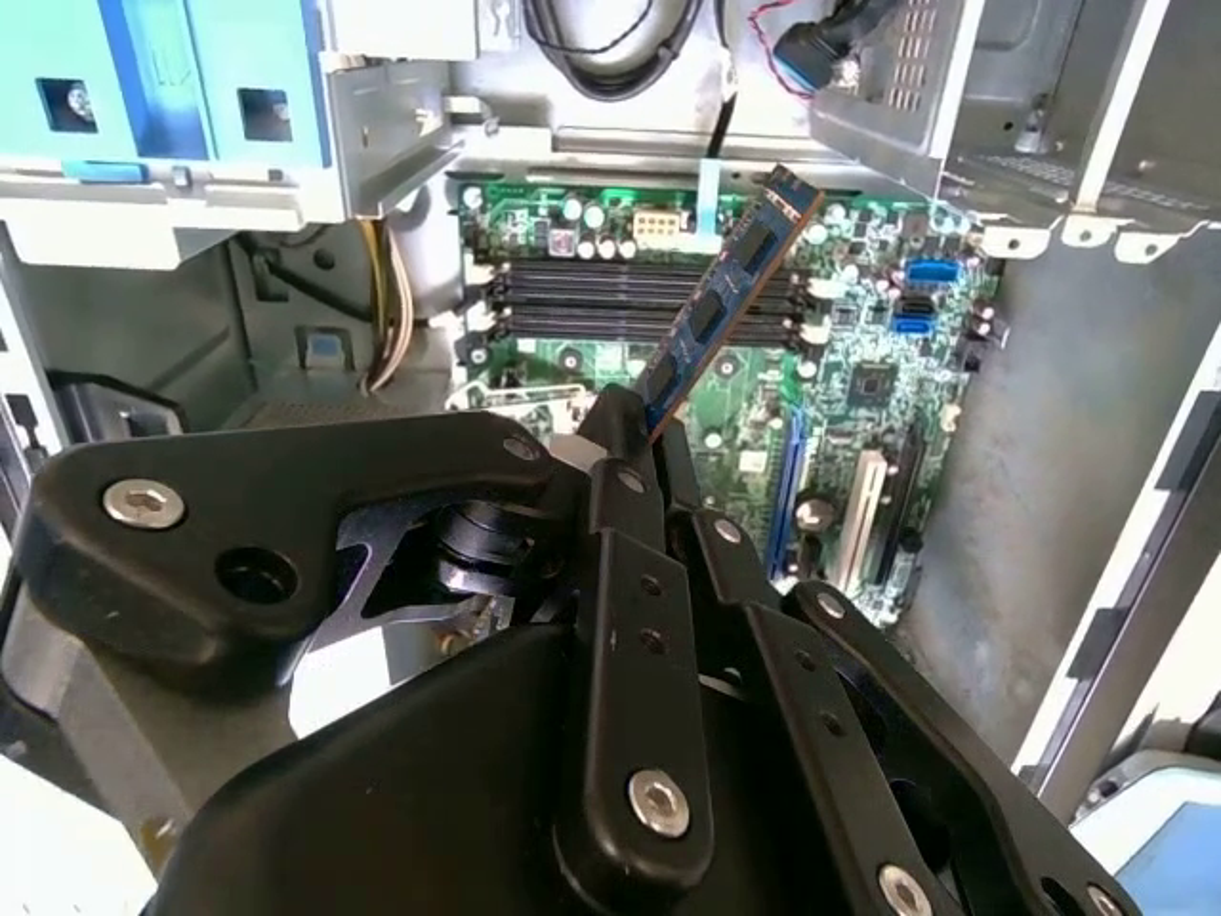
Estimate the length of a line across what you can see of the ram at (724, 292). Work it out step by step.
True span ≈ 5.1 cm
Edge pixels: (647, 408), (800, 180)
Span in pixels = sqrt((800 - 647)^2 + (408 - 180)^2) = 275 px
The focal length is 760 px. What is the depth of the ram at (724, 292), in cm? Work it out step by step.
Depth = focal length * true span / span in pixels = 760 * 5.1 / 275 = 14.1 cm
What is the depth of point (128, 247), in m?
0.191
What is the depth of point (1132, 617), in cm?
23.8
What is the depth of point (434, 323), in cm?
35.0
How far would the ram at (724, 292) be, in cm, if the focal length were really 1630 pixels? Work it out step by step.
Depth = focal length * true span / span in pixels = 1630 * 5.1 / 275 = 30.2 cm
